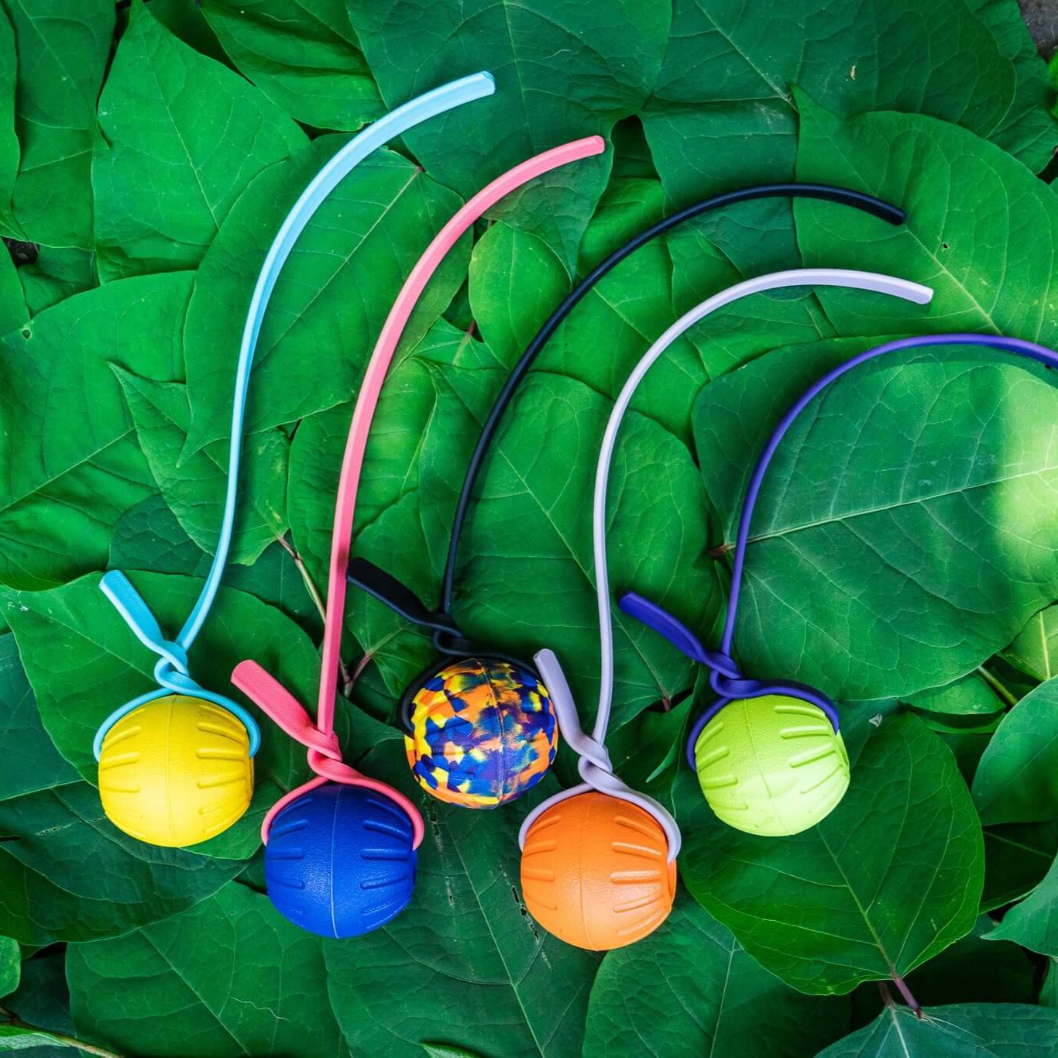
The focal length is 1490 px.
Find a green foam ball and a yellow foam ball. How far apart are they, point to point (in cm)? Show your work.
Green foam ball: pixel (771, 765), depth ≈ 66.2 cm
Yellow foam ball: pixel (176, 771), depth ≈ 67.1 cm
Gap across the image ≈ 26.7 cm
Depth gap = 67.1 - 66.2 = 0.9 cm
Distance = √(gap across the image² + depth gap²) = √(26.7² + 0.9²) = 26.7 cm
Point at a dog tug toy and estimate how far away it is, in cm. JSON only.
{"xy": [352, 809], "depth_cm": 68.2}
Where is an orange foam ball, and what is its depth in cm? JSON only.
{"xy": [598, 870], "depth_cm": 66.2}
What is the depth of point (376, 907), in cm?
67.9
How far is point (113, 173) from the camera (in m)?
0.72
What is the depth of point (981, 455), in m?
0.70
